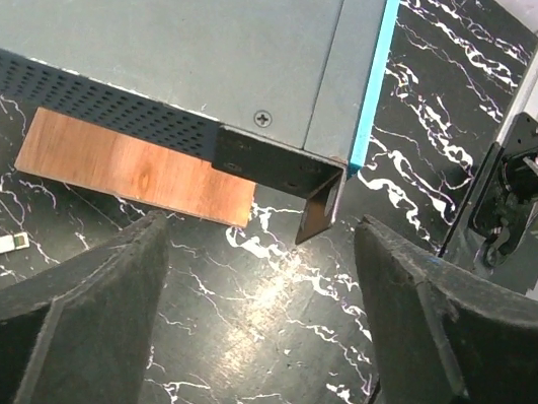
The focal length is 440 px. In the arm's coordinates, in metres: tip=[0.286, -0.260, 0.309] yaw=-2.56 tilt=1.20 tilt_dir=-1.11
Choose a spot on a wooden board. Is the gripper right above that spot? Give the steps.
Wooden board: at (76, 152)
Going straight down, the gripper lands at: (168, 273)
Offset right in the picture ≈ -0.094 m
Offset up in the picture ≈ 0.107 m
Picture right, in the arm's axes = (cos(yaw), sin(yaw)) = (cos(-2.56), sin(-2.56)) = (-0.836, -0.549)
Picture up, in the arm's axes = (-sin(yaw), cos(yaw)) = (0.549, -0.836)
Move = offset right × picture right + offset up × picture up = -0.094 × (-0.836, -0.549) + 0.107 × (0.549, -0.836) = (0.137, -0.038) m
Target = tip + move = (0.286, -0.260) + (0.137, -0.038) = (0.423, -0.298) m
Distance to move = √(0.137² + (-0.038)²) = 0.142 m
Lined up (within 0.02 m)? 0.142 ≥ 0.02, so no
